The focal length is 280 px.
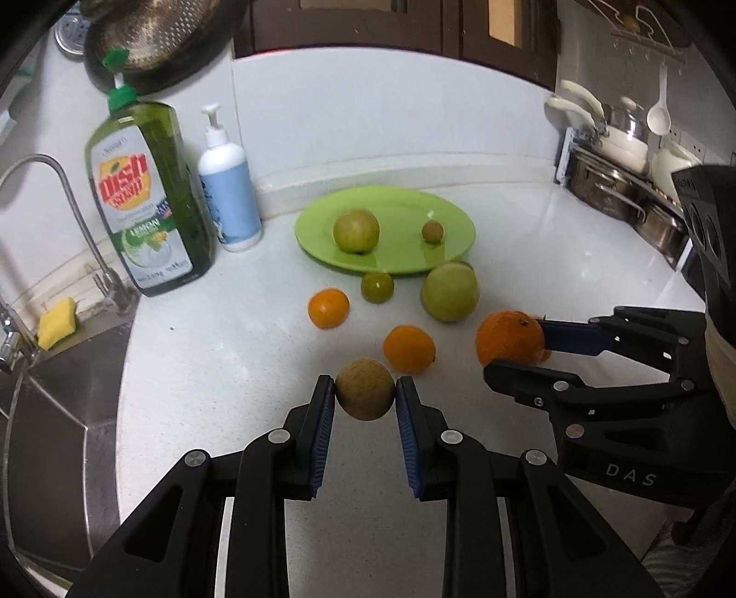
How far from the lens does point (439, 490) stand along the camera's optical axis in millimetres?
64

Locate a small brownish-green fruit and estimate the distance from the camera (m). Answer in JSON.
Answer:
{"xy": [365, 388], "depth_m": 0.113}

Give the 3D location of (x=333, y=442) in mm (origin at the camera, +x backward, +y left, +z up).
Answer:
(-168, 20, -83)

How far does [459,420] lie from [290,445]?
13.7 centimetres

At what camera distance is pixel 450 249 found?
0.290 meters

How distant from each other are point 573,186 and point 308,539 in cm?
81.2

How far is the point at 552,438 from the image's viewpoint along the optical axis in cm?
15.5

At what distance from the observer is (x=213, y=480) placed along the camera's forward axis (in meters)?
0.061

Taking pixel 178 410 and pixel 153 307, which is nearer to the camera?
pixel 178 410

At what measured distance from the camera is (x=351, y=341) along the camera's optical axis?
22.6 centimetres

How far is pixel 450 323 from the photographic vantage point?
0.777 ft

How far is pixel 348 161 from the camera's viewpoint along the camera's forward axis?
1.287 feet

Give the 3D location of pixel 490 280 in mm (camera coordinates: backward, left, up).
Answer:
(-278, -134, 34)

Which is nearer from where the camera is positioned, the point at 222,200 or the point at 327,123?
the point at 222,200

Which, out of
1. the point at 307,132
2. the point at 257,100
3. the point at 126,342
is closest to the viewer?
the point at 126,342

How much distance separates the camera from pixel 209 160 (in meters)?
0.240

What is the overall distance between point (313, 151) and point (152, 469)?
422mm

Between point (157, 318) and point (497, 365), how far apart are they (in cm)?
31.9
